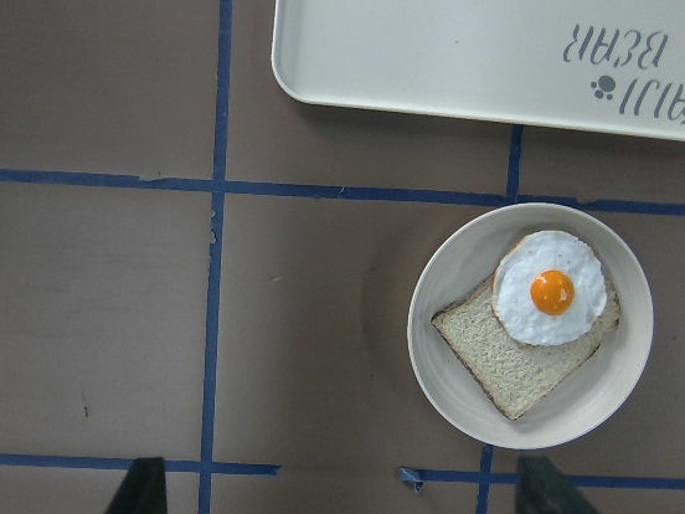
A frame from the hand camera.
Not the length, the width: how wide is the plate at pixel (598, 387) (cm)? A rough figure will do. 20 cm wide.
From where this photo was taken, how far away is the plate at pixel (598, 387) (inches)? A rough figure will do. I'd say 19 in.
